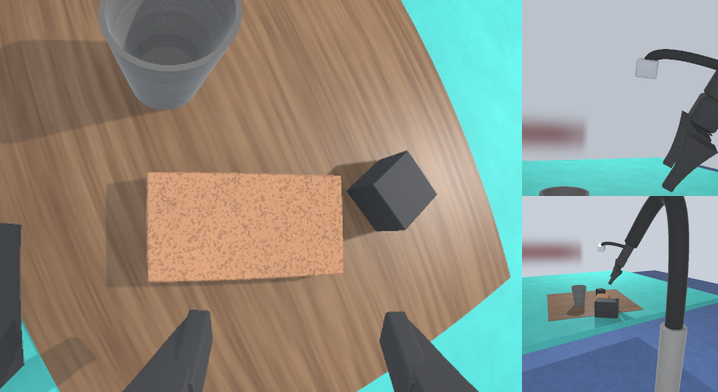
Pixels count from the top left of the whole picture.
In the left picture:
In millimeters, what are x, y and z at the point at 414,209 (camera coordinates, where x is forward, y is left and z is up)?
(247, -101, -9)

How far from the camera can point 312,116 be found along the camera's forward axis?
0.906 feet

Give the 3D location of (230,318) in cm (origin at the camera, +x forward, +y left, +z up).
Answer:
(24.7, 2.0, -8.0)

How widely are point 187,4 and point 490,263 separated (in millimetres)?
317

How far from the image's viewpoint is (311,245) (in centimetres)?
24.0

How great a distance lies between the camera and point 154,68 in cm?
16.3

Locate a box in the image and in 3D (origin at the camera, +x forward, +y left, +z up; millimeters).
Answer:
[242,226], at (230, 11, -18)

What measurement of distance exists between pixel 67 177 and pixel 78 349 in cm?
11.0

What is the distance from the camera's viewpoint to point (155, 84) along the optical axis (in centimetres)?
18.7

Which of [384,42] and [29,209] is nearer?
[29,209]

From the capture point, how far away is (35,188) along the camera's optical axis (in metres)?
0.223

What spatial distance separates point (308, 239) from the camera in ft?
0.787

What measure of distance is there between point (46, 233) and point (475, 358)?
0.359 m

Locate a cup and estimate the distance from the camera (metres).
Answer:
[168,25], 0.227 metres

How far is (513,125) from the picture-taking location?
336 mm

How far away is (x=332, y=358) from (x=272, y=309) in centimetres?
6.0

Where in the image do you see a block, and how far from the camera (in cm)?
(392, 193), 24.3 cm

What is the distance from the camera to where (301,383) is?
25.4 cm
